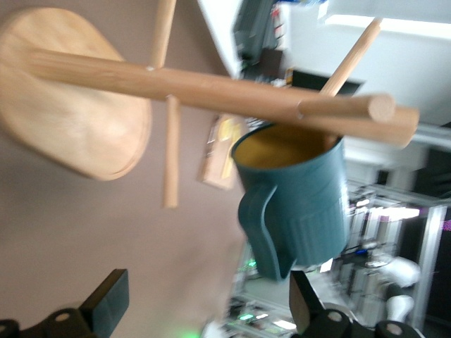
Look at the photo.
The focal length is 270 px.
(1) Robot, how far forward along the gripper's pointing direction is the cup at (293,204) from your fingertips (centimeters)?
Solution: ~2.2 cm
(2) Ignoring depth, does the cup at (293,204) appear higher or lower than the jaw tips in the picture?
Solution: higher
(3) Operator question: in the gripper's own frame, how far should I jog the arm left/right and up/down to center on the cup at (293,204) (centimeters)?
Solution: right by 5.4 cm, then up by 3.9 cm
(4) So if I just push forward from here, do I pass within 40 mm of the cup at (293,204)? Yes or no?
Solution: no
